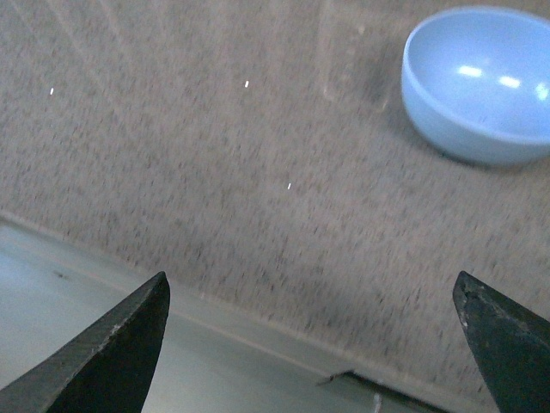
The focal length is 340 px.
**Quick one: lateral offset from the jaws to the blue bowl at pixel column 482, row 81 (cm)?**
Right by 17.2 cm.

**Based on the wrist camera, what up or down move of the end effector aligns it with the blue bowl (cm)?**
Up by 2.0 cm.

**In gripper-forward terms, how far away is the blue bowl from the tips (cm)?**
Roughly 23.4 cm.

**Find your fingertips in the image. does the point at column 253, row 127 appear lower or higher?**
Higher.

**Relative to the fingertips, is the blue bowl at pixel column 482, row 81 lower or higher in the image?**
Higher.

